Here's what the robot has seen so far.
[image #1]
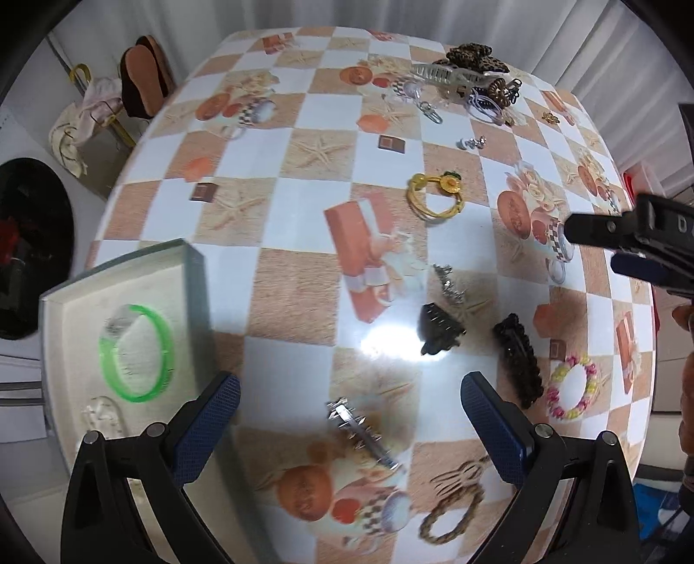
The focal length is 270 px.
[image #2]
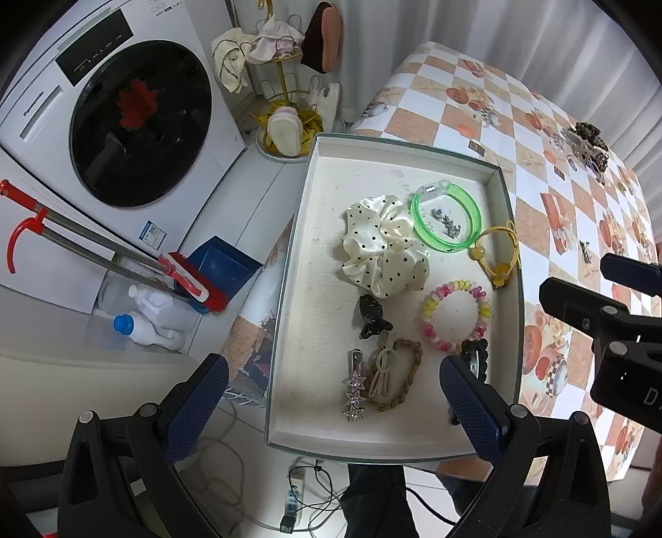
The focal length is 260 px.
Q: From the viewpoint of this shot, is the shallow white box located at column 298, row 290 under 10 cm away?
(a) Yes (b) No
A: b
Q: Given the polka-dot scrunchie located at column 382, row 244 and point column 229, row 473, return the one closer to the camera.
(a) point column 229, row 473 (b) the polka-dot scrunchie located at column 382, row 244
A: b
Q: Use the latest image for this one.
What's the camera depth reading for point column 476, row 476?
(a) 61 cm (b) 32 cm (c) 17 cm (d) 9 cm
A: c
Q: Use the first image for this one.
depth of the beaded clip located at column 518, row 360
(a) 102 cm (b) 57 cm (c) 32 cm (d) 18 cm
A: d
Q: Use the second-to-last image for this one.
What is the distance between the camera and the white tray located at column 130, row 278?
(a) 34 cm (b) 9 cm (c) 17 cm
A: c
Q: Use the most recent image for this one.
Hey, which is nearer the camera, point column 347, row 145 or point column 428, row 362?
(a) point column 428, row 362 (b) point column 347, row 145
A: a
